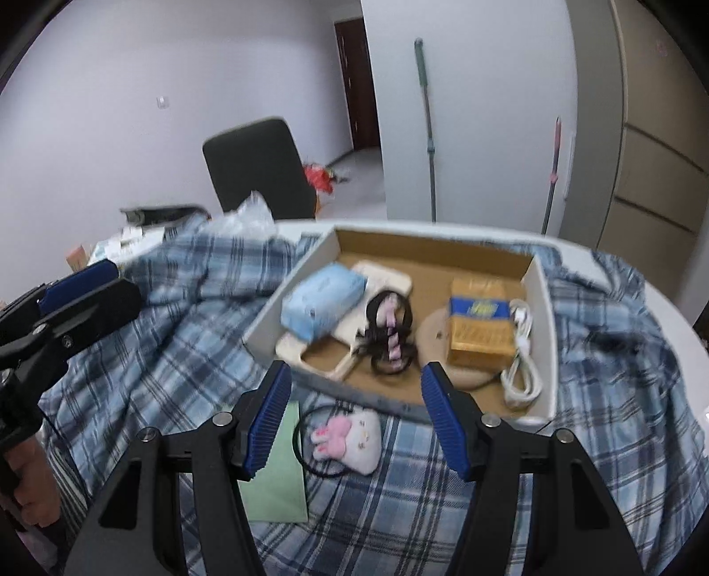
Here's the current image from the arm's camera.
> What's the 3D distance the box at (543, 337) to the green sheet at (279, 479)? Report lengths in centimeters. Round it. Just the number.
23
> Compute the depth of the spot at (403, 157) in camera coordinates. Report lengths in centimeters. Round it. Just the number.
118
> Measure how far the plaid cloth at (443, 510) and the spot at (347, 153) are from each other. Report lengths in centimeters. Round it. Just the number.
417
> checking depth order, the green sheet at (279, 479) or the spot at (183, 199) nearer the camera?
green sheet at (279, 479)
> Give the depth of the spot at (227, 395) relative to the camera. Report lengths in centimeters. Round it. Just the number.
22
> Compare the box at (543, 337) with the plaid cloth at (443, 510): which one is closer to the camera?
plaid cloth
